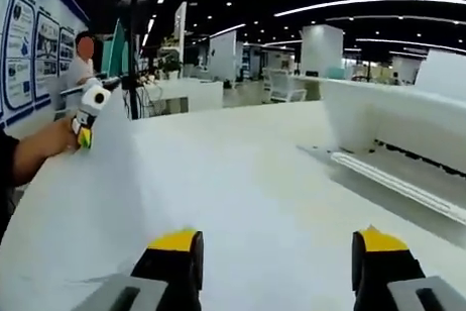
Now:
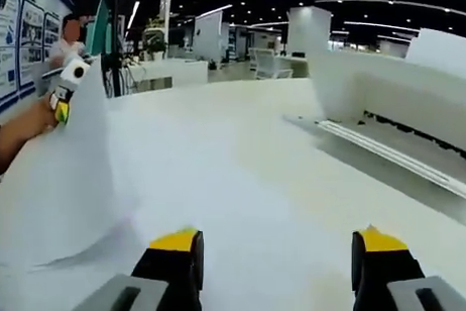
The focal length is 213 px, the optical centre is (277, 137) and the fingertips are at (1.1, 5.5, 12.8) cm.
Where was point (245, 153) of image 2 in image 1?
[261, 183]
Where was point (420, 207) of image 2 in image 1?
[423, 233]
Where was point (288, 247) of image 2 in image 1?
[297, 268]
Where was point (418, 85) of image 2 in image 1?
[422, 117]
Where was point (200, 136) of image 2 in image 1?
[218, 165]
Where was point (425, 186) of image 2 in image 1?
[428, 213]
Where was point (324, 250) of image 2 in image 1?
[328, 272]
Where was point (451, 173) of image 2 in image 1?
[453, 199]
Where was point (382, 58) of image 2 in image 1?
[388, 88]
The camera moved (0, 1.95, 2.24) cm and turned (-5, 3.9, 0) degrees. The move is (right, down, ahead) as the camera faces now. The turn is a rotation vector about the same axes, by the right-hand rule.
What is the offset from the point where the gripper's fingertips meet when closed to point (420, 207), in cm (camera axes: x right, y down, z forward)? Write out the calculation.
Match in image 1: (423, 233)
Lens distortion: too large to triangulate
Estimated depth ≈ 18.7 cm
Right of the camera ≈ 15.7 cm
Down from the camera ≈ 7.8 cm
Offset = (right, down, depth) − fingertips = (15.7, 7.8, 18.7) − (1.1, 5.5, 12.8) = (14.6, 2.3, 5.9) cm
Between the fingers? no
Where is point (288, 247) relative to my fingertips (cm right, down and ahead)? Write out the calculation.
Match in image 1: (297, 268)
Lens distortion: too large to triangulate
Estimated depth ≈ 14.5 cm
Right of the camera ≈ 0.8 cm
Down from the camera ≈ 8.4 cm
Offset = (right, down, depth) − fingertips = (0.8, 8.4, 14.5) − (1.1, 5.5, 12.8) = (-0.3, 2.9, 1.7) cm
Between the fingers? no
